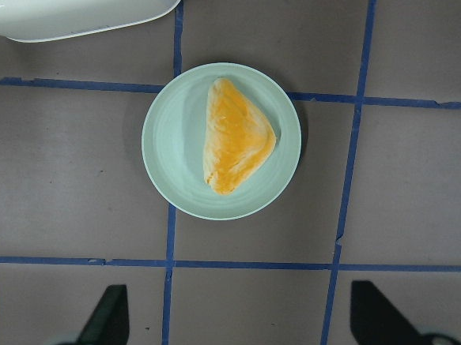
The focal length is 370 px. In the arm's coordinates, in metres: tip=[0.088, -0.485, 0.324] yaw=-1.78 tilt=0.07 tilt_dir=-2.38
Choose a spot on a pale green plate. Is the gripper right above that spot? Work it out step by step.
Pale green plate: at (168, 142)
Going straight down, the gripper lands at: (205, 168)
Error right in the image ≈ -0.046 m
Error up in the image ≈ 0.032 m
Image right, in the arm's axes = (cos(yaw), sin(yaw)) = (cos(-1.78), sin(-1.78)) = (-0.208, -0.978)
Image up, in the arm's axes = (-sin(yaw), cos(yaw)) = (0.978, -0.208)
Move = error right × image right + error up × image up = -0.046 × (-0.208, -0.978) + 0.032 × (0.978, -0.208) = (0.041, 0.038) m
Target = tip + move = (0.088, -0.485) + (0.041, 0.038) = (0.129, -0.447) m
Length of the move = √(0.041² + 0.038²) = 0.056 m
Lined up (within 0.02 m)? 0.056 ≥ 0.02, so no
